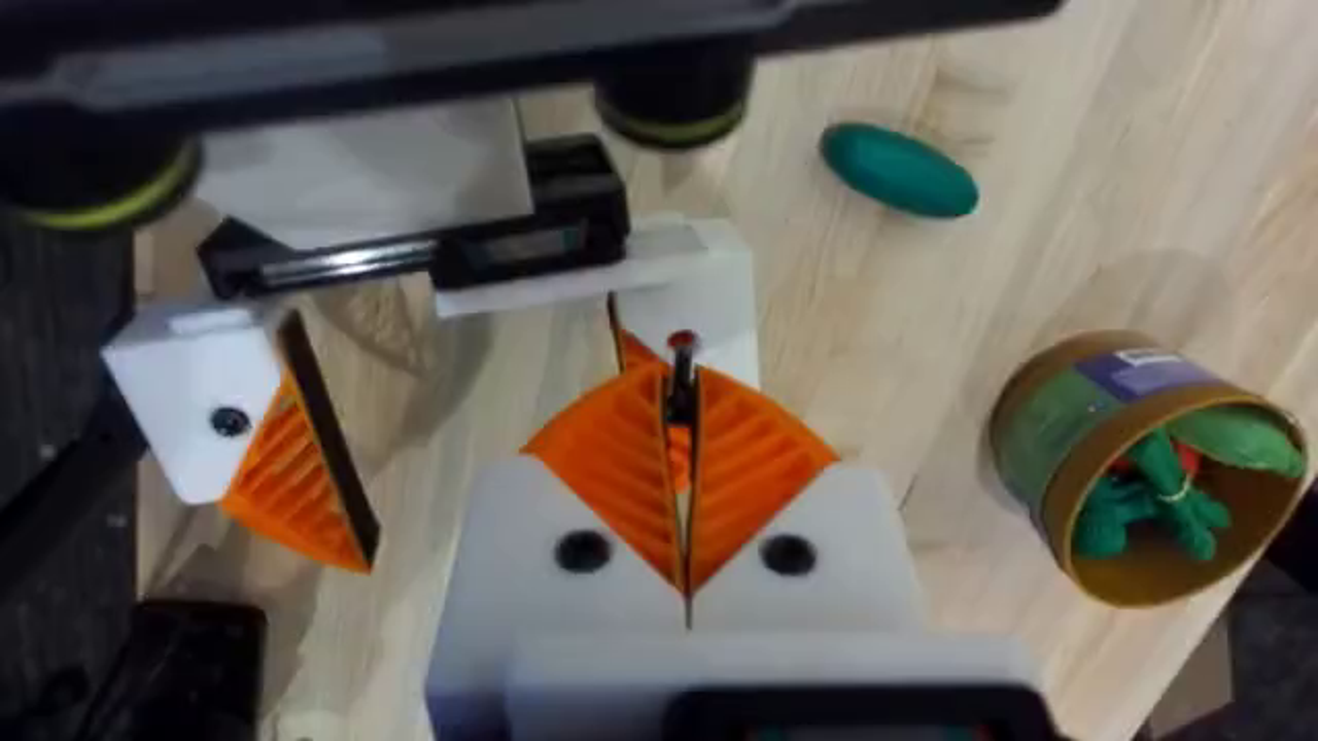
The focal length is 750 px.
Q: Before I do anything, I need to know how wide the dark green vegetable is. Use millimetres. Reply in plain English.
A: Around 34mm across.
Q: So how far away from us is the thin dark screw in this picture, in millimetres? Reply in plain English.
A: Depth: 188mm.
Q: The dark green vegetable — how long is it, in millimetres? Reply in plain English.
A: That's around 89mm.
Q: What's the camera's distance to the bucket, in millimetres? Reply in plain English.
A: Around 414mm.
